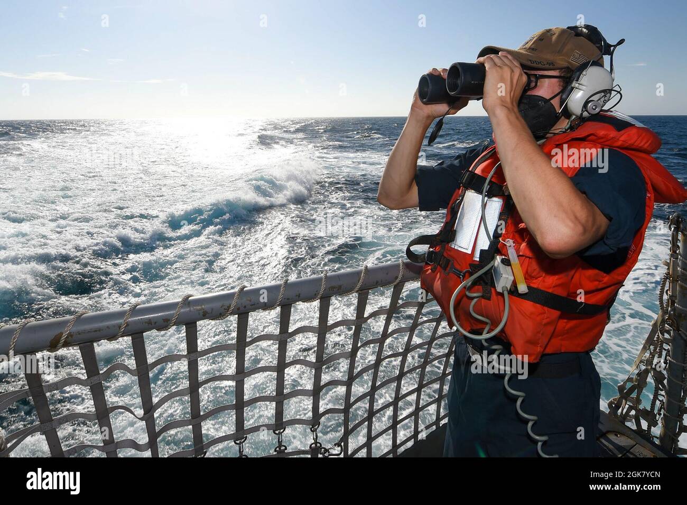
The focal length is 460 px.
Guess how far the dark blue trousers is from the lens. Answer in cm. Number only.
Answer:
103.8
Tell me the distance from the viewpoint to the point at [567, 334]. Answer in cm. Number only.
Answer:
100.1
Can you tell how far the headset is from the camera in cm? Number only.
Answer:
95.2
What's the camera depth reading for the black face mask in cm? Number only.
Answer:
100.3
Checking: how far is the binoculars at [453, 84] from my camera right now in cm? Number only.
Answer:
103.8
Camera distance of the tan ball cap in cm? Number only.
Answer:
100.1
Please verify whether the lens is less than 190 centimetres from the point at [588, 57]. Yes or no?
Answer:
Yes.
At what distance from the camera does the point at [547, 374] appear in cm? Number only.
Answer:
103.8
